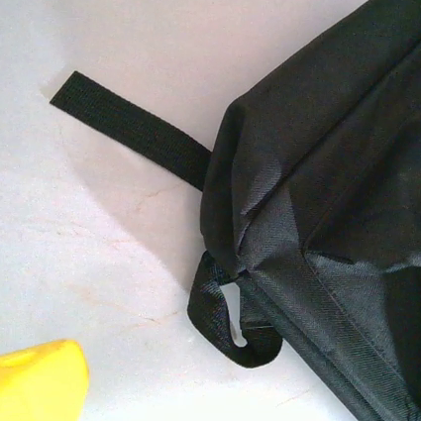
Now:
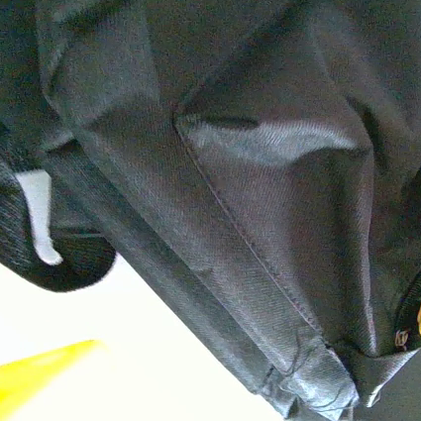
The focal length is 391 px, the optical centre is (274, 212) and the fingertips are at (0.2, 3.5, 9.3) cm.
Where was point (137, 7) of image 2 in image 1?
[284, 190]
